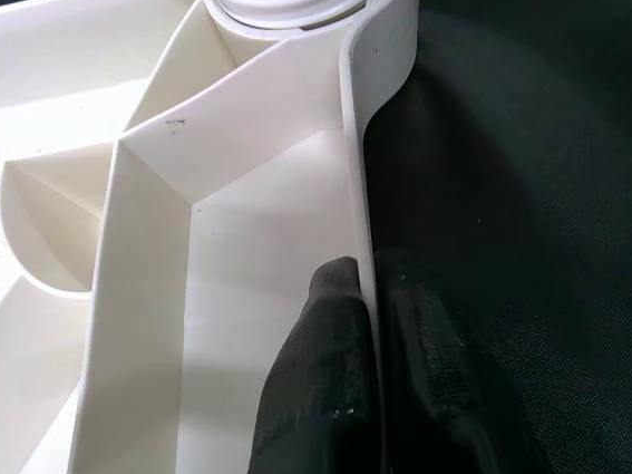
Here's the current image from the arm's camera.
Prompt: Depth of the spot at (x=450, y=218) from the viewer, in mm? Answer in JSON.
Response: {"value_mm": 133}

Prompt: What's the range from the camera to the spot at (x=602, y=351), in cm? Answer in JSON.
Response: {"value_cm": 10.7}

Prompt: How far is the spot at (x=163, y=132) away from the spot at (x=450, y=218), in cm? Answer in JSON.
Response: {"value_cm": 9.0}

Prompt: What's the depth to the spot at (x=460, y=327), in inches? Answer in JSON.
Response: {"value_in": 2.5}

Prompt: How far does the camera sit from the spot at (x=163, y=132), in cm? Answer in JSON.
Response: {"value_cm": 13.9}

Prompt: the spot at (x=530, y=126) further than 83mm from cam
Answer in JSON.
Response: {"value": true}

